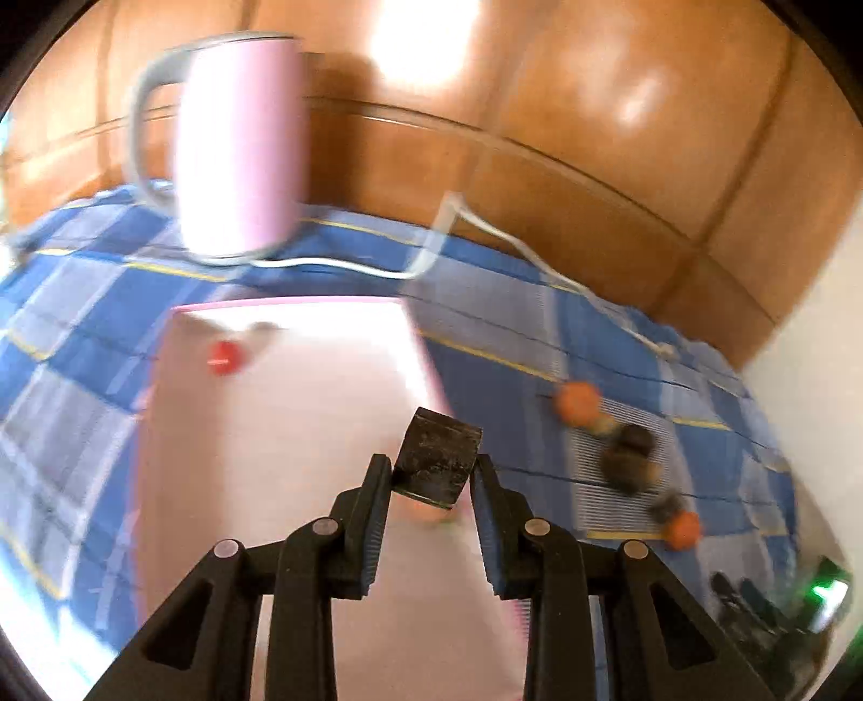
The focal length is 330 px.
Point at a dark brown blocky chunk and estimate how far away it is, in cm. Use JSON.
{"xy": [439, 445], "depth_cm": 11.2}
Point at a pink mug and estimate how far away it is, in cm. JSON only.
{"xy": [242, 145], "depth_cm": 20.7}
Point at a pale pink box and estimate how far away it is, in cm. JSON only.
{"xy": [280, 420], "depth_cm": 20.2}
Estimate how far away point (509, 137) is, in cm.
33.8
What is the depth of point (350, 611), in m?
0.140
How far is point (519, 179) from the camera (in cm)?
37.9
